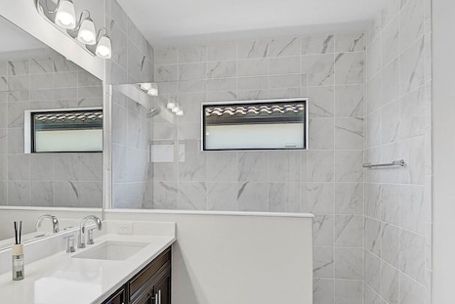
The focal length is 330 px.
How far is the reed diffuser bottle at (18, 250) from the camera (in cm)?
141.5
